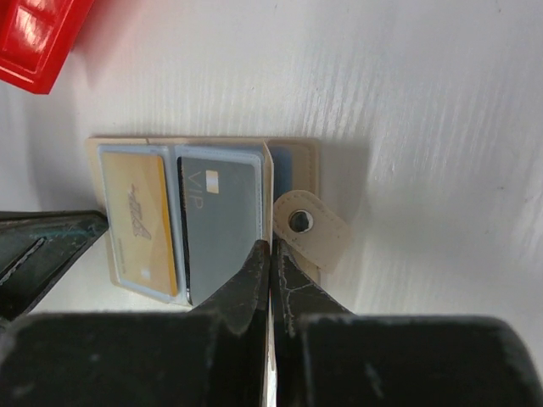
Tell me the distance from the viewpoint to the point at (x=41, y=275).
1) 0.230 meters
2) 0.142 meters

1

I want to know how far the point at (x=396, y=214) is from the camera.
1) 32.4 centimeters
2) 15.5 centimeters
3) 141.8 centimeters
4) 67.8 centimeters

2

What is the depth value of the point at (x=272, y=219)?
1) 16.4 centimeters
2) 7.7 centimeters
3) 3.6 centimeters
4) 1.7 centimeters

1

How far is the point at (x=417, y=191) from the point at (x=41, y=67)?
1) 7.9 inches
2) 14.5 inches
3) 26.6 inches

1

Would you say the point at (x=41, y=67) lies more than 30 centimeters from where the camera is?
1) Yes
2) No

2

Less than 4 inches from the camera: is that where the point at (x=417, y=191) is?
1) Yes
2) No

2

